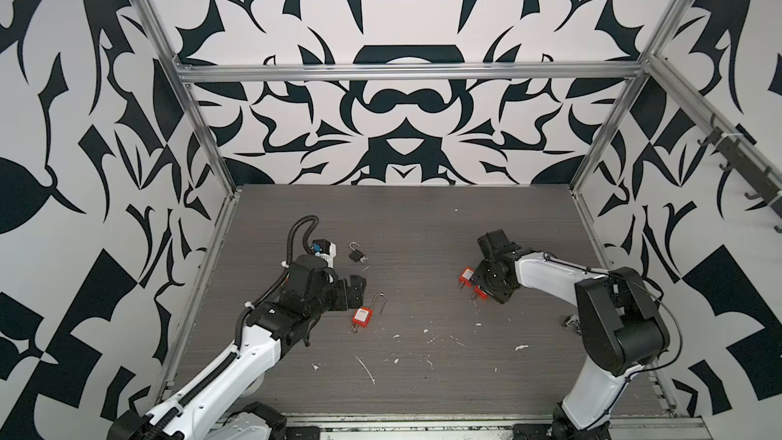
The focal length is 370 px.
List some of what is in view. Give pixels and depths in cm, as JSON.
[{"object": "small black padlock", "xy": [356, 254], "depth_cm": 106.6}]
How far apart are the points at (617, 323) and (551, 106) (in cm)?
76.6
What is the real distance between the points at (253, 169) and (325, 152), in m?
0.258
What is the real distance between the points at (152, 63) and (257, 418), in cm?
85.4
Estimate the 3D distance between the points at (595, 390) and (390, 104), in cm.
84.2
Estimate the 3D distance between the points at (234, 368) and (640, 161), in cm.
107.4
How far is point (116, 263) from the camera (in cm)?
77.5
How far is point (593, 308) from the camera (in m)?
0.505
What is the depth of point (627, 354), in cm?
49.0
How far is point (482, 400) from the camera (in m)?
0.817
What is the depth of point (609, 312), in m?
0.505
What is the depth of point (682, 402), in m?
0.843
